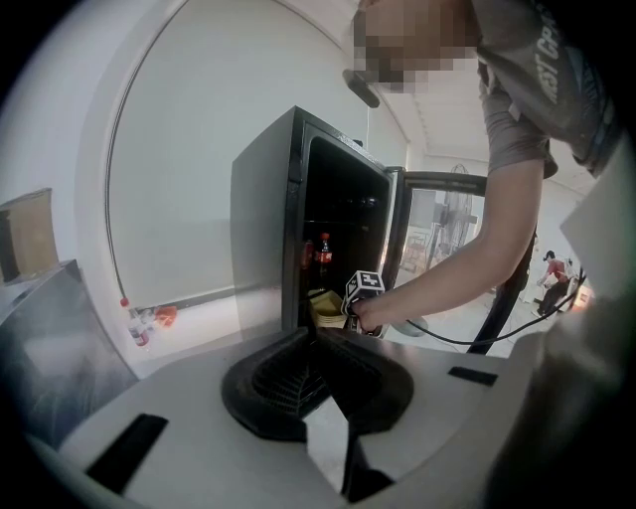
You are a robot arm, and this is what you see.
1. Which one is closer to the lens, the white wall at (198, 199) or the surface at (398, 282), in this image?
The surface at (398, 282).
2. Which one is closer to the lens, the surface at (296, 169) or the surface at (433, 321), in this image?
The surface at (296, 169).
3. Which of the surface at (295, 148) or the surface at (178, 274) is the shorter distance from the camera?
The surface at (295, 148).
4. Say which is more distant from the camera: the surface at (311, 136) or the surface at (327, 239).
The surface at (327, 239).
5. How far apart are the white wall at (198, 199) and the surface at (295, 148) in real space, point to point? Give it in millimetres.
Roughly 581 millimetres.
